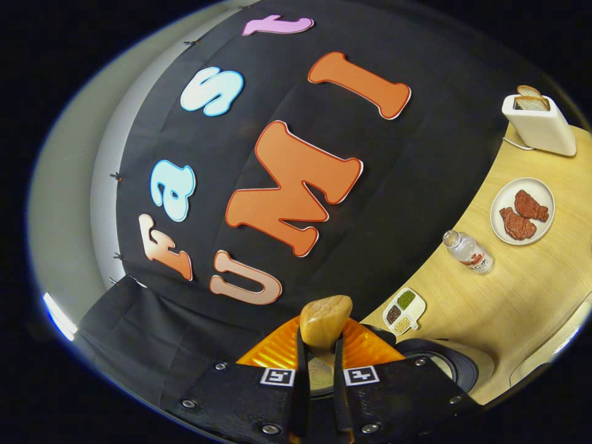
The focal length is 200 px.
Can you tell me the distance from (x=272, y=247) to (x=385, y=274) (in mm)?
376

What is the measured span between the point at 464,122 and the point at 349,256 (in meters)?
0.594

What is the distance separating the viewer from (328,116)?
41.8 centimetres

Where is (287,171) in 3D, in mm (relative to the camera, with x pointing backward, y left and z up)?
(-488, 23, 144)

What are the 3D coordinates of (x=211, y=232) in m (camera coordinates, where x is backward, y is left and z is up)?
(-0.598, 0.275, -0.038)

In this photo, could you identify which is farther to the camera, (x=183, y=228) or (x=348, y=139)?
(x=183, y=228)

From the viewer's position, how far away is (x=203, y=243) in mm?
621

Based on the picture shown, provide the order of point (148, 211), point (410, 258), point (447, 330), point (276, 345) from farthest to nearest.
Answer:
point (148, 211) > point (410, 258) > point (447, 330) > point (276, 345)

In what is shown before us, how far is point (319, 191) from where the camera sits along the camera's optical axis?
0.499 m

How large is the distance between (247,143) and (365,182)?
328mm

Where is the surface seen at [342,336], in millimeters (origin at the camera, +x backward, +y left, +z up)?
(-99, -26, -79)

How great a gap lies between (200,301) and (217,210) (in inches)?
21.40

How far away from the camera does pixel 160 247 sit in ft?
2.202

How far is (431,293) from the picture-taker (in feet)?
1.441

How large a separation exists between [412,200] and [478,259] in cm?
26.0

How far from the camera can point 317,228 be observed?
0.540 metres

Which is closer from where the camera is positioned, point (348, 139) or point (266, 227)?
point (348, 139)

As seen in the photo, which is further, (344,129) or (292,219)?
(292,219)

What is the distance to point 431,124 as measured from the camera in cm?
37.1

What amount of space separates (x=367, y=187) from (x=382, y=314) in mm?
513

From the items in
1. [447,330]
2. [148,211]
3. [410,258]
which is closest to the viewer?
[447,330]

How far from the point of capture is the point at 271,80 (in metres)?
0.392

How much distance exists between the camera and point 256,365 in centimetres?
7.1
